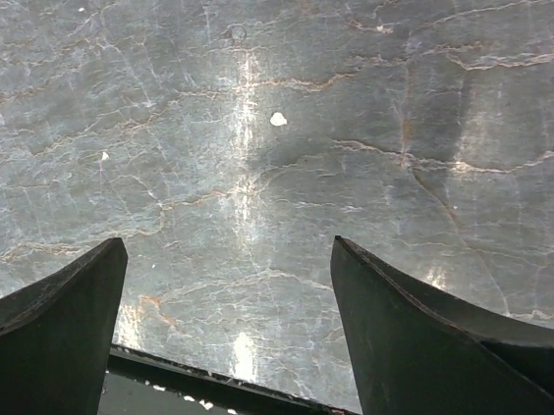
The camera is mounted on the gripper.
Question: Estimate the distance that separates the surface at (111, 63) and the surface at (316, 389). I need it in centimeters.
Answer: Just about 20.1 centimeters.

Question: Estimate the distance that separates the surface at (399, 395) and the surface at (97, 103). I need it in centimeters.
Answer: Just about 19.2 centimeters.

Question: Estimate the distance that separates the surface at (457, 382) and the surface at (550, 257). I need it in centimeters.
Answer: Just about 13.5 centimeters.

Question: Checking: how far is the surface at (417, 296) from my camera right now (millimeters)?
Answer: The depth is 95 millimeters.

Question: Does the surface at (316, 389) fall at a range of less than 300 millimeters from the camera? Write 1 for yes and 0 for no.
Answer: 1

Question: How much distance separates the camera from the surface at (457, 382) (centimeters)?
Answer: It's 7.1 centimeters away.

